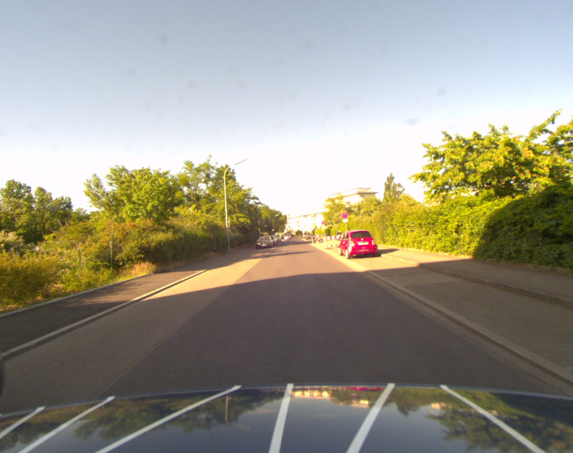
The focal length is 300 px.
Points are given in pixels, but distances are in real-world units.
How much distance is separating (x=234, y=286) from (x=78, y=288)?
5.46 metres

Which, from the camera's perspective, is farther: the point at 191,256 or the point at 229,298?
the point at 191,256

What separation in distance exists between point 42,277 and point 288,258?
12.4m

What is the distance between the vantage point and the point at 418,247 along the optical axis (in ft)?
49.9

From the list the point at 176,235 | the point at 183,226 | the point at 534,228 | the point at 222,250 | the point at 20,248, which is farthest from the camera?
the point at 222,250

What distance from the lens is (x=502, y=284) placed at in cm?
700

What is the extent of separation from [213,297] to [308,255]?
1236 cm

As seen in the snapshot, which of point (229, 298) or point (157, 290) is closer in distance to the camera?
point (229, 298)

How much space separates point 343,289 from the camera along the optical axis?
8417mm

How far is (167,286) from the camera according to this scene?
11.0 m

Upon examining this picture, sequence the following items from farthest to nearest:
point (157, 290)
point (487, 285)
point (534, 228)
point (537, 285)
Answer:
point (157, 290), point (534, 228), point (487, 285), point (537, 285)

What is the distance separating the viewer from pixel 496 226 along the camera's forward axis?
29.8ft

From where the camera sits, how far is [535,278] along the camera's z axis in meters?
7.36

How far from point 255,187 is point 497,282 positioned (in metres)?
43.7

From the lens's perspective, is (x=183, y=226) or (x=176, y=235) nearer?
(x=176, y=235)

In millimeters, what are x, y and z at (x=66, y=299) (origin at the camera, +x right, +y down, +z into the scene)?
(-6501, 2170, 8825)

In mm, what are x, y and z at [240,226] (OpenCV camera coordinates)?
(-5804, 112, 37701)

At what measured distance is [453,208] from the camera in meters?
12.2

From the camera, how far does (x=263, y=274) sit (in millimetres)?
12362

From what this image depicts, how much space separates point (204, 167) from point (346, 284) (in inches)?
1464

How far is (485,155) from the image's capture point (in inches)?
427

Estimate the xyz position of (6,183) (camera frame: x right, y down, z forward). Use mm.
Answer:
(-67126, -10233, 72790)

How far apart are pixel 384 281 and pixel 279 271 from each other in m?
4.97
